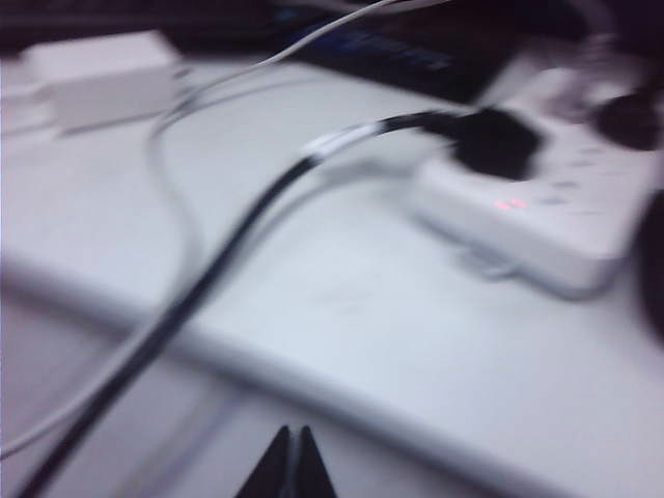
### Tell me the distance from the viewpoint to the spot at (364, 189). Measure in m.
0.242 m

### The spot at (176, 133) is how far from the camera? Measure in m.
0.260 m

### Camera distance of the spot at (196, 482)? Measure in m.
0.180 m

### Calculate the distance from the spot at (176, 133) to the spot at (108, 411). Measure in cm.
14.5 cm

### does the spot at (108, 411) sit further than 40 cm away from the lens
no

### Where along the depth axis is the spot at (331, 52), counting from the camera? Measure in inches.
13.8 in

